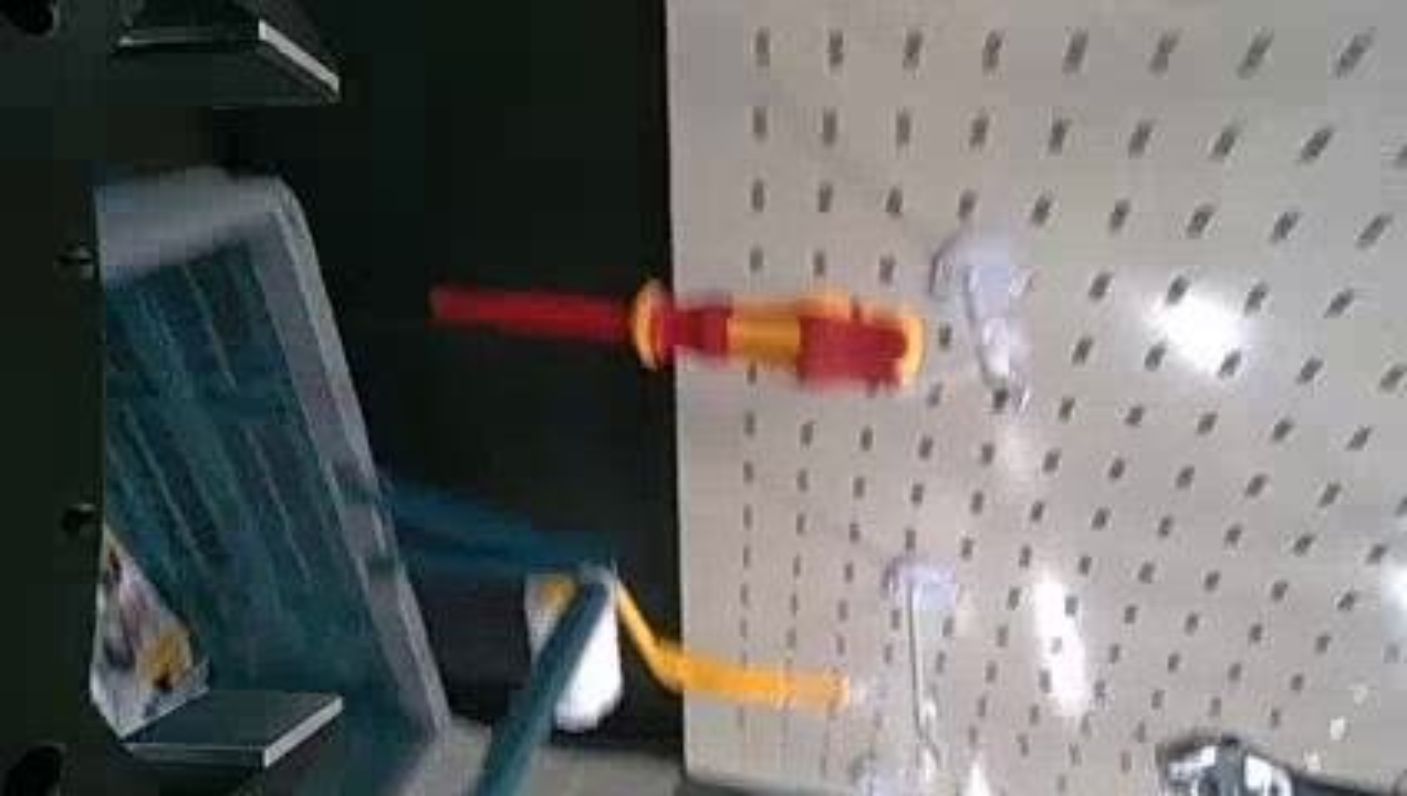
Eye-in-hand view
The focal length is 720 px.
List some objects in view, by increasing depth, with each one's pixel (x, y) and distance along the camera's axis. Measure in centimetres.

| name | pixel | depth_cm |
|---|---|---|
| red and yellow screwdriver | [821, 336] | 24.2 |
| white pegboard hook | [980, 273] | 30.3 |
| white pegboard | [1196, 509] | 33.2 |
| white pegboard hook | [920, 585] | 38.6 |

